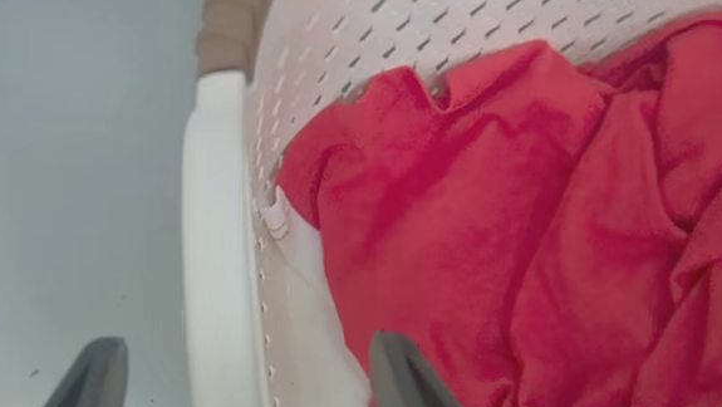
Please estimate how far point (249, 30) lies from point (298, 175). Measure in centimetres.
Approximately 12.8 cm
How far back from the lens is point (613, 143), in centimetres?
Approximately 23.6 cm
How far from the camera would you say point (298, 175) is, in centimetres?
Approximately 24.2 cm
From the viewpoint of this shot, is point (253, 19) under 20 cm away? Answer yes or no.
Yes
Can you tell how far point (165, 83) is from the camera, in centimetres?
Approximately 25.1 cm
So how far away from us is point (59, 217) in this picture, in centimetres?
Approximately 23.7 cm
